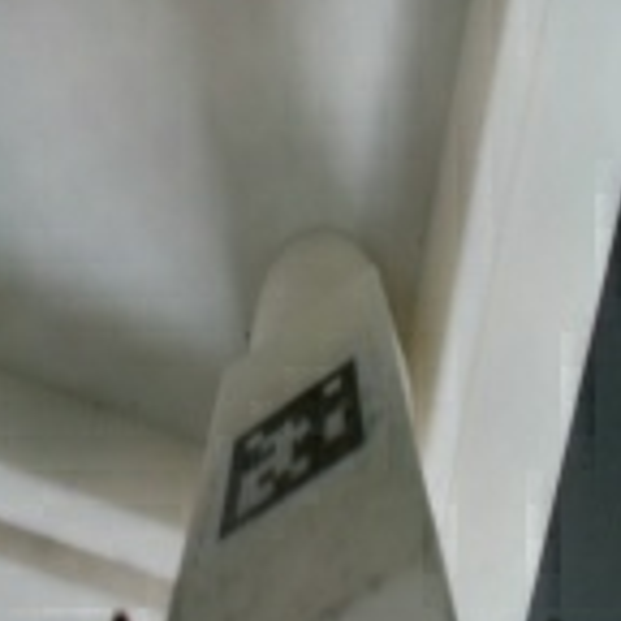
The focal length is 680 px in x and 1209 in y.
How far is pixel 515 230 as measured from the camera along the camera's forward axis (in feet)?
0.427

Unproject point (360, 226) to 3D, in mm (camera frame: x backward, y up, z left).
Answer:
(-154, 11, -11)

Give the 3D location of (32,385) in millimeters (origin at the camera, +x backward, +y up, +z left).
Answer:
(-153, -10, 63)

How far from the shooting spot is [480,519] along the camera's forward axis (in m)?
0.139

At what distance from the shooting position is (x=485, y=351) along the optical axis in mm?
134

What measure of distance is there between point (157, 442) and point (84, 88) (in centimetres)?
4.7

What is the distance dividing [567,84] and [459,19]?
1.17 inches

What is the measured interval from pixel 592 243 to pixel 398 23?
1.87 inches

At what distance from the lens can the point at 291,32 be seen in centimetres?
14.8

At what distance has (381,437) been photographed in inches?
3.30

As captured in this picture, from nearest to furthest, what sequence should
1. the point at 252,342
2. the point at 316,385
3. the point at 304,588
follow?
the point at 304,588, the point at 316,385, the point at 252,342

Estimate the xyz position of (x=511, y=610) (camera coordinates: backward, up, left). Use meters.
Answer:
(-0.143, -0.035, -0.042)

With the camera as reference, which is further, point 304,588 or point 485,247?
point 485,247

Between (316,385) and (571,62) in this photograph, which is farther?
(571,62)

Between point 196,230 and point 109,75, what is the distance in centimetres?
2.6

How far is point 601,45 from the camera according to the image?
12.6 centimetres

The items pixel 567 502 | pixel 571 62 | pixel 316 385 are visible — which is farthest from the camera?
pixel 567 502

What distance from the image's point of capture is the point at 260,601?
72mm

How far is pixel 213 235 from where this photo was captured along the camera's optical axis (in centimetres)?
15.3

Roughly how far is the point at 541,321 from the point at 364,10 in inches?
2.05

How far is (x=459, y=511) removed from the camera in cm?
13.9

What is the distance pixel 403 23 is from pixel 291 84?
25 millimetres
